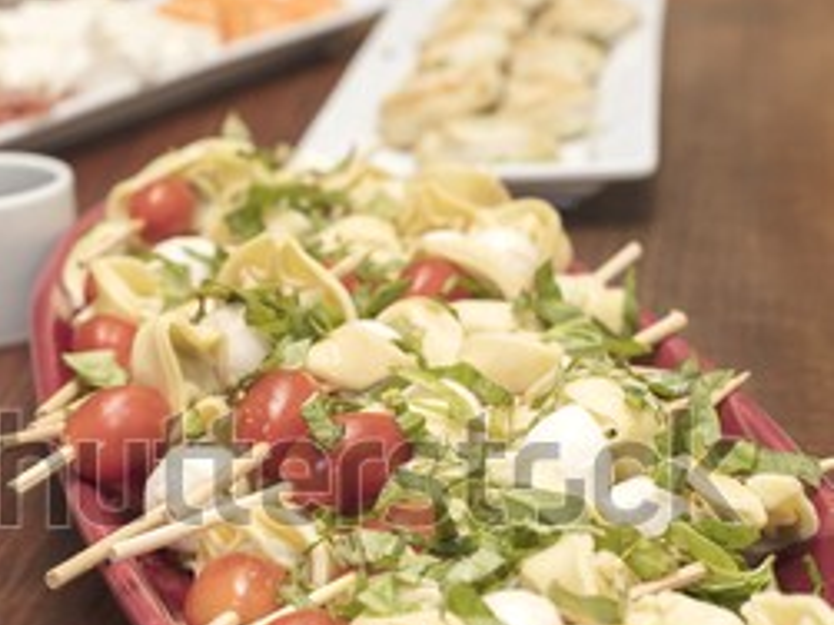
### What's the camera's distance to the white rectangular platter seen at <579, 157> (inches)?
~43.6 inches

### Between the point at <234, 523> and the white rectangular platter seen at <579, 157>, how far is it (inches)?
~16.2 inches

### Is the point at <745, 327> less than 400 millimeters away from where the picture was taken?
no

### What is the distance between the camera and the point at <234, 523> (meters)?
~0.736 meters

